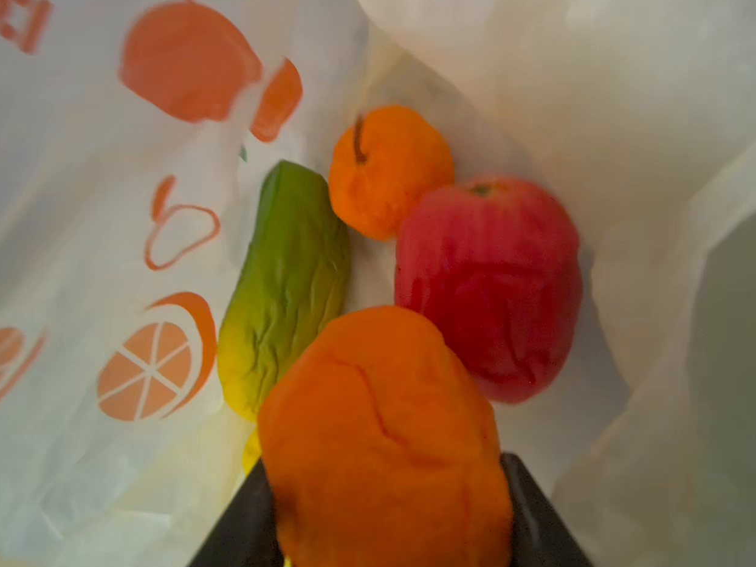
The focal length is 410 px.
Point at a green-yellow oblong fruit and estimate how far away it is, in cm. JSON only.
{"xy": [296, 268], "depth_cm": 17.3}
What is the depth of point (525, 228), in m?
0.11
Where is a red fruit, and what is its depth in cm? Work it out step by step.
Pixel: (487, 243)
Opposite edges: (423, 197), (569, 347)
Apparent span = √((569 − 423)² + (347 − 197)²) = 209 px
True span ≈ 5.9 cm
Distance from the camera = focal length × true span / apparent span = 410 × 5.9 / 209 = 11.6 cm
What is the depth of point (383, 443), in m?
0.07
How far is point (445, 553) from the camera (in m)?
0.07
